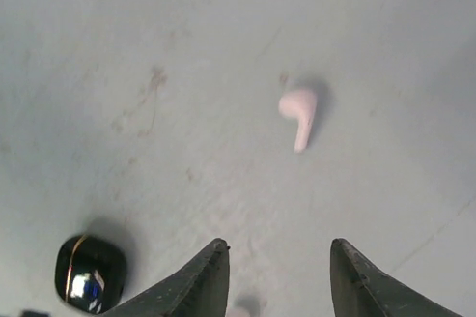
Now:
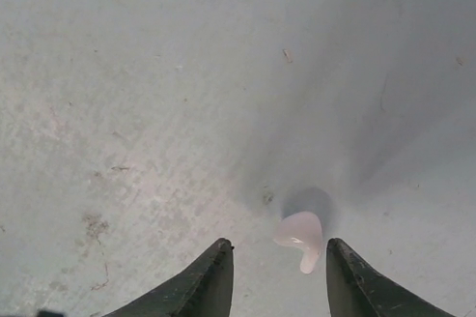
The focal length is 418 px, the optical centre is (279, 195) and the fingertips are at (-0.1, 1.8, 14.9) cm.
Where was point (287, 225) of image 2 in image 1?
[292, 96]
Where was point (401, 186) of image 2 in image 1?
[387, 87]
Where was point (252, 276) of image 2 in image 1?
[257, 148]
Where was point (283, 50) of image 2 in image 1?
out of view
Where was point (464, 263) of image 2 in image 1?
[432, 179]
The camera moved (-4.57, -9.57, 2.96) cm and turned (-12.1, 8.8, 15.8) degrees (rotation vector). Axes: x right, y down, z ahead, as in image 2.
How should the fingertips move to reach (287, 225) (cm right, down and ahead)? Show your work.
Match in image 1: (292, 96)
Lens distortion: small
Corrected for the turn = (292, 96) rotated by (12.1, -8.8, -15.8) degrees = (184, 5)
Parallax in y = 5 − 225 = -220 px
Pixels from centre = 5 − 195 = -190 px
Depth = (focal length × move down − pixels from centre × move ahead) ÷ parallax = (418 × (-9.57) − (-190) × 2.96) ÷ (-220) = (-4000.26 − (-562.4)) ÷ (-220) = -3437.86 ÷ (-220) = 15.6 cm
Right of the camera = (x − centre x) × depth ÷ focal length = (287 − 279) × 15.6 ÷ 418 = 0.3 cm
Down from the camera = (y − centre y) × depth ÷ focal length = (225 − 195) × 15.6 ÷ 418 = 1.1 cm
Offset = (right, down, depth) − fingertips = (0.3, 1.1, 15.6) − (-0.1, 1.8, 14.9) = (0.4, -0.7, 0.7) cm
If I closed now, would that point be between the fingertips? maybe
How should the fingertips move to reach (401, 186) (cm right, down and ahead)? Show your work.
Match in image 1: (387, 87)
Lens distortion: small
Corrected for the turn = (387, 87) rotated by (12.1, -8.8, -15.8) degrees = (280, -28)
Parallax in y = -28 − 186 = -214 px
Pixels from centre = -28 − 195 = -223 px
Depth = (focal length × move down − pixels from centre × move ahead) ÷ parallax = (418 × (-9.57) − (-223) × 2.96) ÷ (-214) = (-4000.26 − (-660.08)) ÷ (-214) = -3340.18 ÷ (-214) = 15.6 cm
Right of the camera = (x − centre x) × depth ÷ focal length = (401 − 279) × 15.6 ÷ 418 = 4.6 cm
Down from the camera = (y − centre y) × depth ÷ focal length = (186 − 195) × 15.6 ÷ 418 = -0.3 cm
Offset = (right, down, depth) − fingertips = (4.6, -0.3, 15.6) − (-0.1, 1.8, 14.9) = (4.7, -2.1, 0.7) cm
If I closed now, would that point be between the fingertips? no
